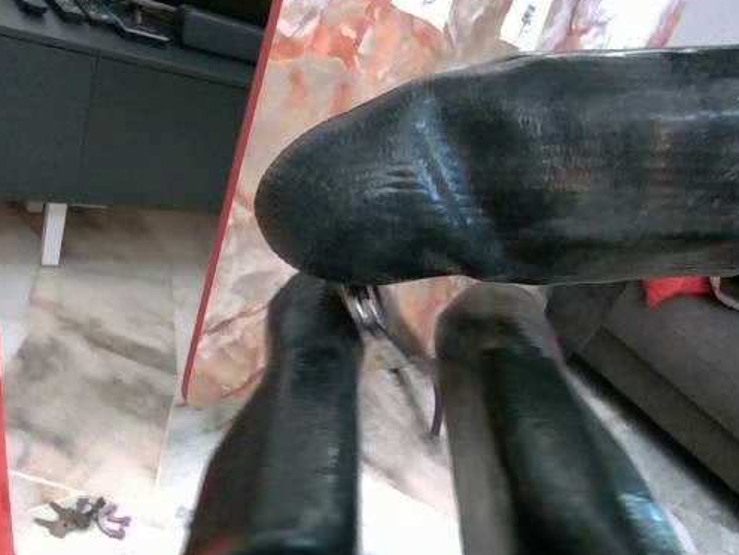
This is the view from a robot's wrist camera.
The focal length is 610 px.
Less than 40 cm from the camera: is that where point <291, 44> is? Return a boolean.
false
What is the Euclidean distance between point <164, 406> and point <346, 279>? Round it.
118 cm
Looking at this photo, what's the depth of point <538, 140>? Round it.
7 cm
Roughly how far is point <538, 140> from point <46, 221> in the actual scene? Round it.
145 cm
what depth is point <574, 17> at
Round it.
98 cm
